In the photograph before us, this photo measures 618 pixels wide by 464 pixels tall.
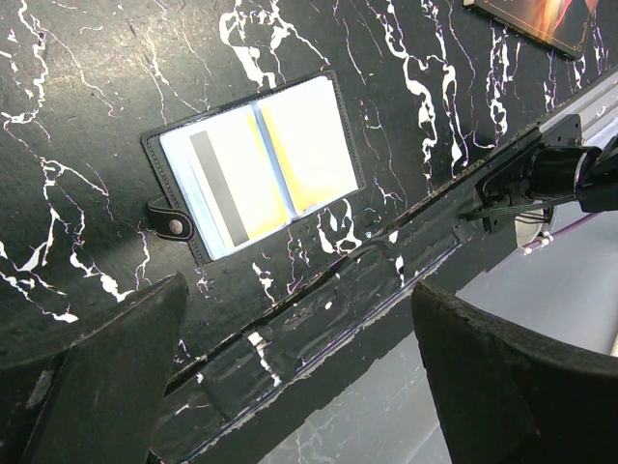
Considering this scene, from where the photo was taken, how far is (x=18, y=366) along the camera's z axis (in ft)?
0.203

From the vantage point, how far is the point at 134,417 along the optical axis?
0.341 feet

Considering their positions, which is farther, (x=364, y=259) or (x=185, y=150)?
(x=364, y=259)

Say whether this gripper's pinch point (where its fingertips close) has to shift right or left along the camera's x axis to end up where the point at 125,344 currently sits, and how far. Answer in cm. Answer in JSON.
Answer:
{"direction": "left", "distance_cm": 4.4}

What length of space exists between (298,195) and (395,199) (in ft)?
0.372

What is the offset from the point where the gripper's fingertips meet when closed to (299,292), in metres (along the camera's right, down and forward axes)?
(0.000, 0.032, 0.188)

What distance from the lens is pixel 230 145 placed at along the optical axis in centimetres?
26.9

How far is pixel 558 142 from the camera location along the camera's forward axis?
46.9cm

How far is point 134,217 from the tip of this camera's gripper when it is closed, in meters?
0.157

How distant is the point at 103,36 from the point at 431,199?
31.5 cm

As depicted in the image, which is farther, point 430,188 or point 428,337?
point 430,188

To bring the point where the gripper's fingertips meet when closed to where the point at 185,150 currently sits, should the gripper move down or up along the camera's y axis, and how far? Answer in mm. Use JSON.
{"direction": "up", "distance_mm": 76}

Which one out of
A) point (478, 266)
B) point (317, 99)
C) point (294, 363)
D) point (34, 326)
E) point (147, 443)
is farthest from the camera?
point (478, 266)

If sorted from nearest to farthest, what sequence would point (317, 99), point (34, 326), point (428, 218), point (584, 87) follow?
point (34, 326) → point (317, 99) → point (428, 218) → point (584, 87)

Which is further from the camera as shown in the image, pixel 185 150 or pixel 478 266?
pixel 478 266

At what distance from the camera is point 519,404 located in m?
0.074

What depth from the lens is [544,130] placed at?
1.527ft

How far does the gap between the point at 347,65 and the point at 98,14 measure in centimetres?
18.2

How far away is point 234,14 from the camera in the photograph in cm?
26.1

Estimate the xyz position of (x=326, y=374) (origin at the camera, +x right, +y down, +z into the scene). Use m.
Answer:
(0.024, 0.136, 0.368)

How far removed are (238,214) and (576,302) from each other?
0.600m

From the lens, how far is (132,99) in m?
0.241

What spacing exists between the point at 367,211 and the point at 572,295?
1.481ft

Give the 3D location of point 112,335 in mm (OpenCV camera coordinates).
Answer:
(-46, 25, 91)

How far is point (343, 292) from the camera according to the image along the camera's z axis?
361mm

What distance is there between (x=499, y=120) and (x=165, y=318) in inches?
16.77

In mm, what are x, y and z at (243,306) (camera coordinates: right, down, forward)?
(-48, 59, 311)
